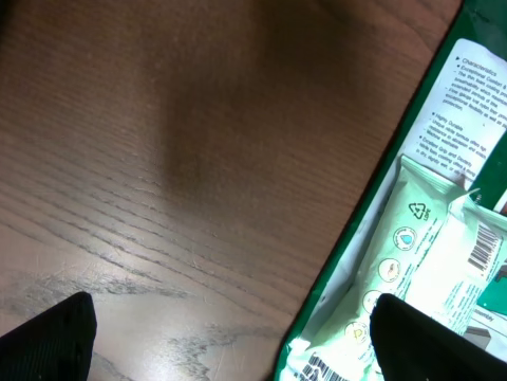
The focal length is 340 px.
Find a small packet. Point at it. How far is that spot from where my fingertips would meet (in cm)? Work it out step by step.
Where the fingertips would meet: pixel (227, 312), depth ≈ 9.5 cm
Small packet: pixel (443, 239), depth ≈ 18.6 cm
Ahead = object depth − fingertip depth = 18.6 − 9.5 = 9.1 cm
Right of the fingertips ≈ 11.7 cm
Down from the fingertips ≈ -0.7 cm
Distance = √(ahead² + right² + down²) = √(9.1² + 11.7² + (-0.7)²) = 14.8 cm
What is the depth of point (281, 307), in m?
0.214
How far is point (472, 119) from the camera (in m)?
0.199
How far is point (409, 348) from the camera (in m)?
0.076
